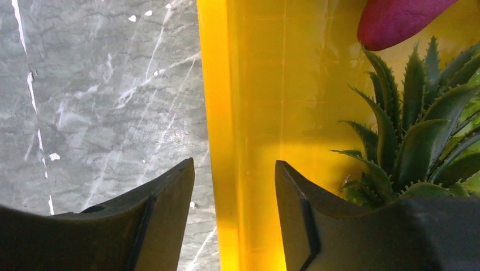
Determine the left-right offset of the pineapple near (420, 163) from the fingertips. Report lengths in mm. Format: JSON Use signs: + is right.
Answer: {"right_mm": 104}
